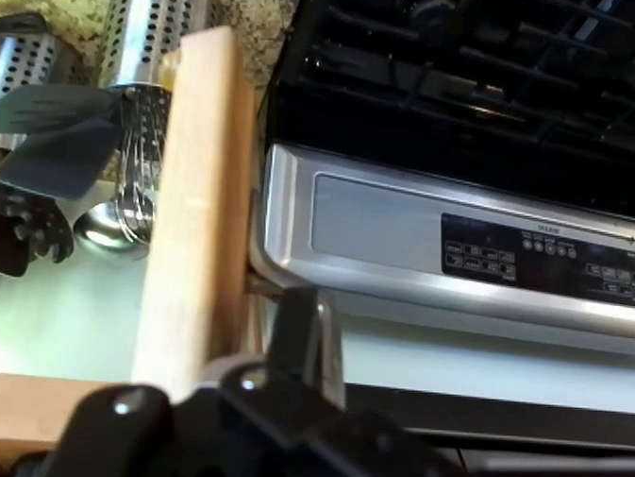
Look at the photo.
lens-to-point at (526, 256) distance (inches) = 33.9
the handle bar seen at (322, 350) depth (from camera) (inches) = 5.5
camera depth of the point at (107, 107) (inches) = 25.4
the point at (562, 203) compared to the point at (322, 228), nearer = point at (322, 228)
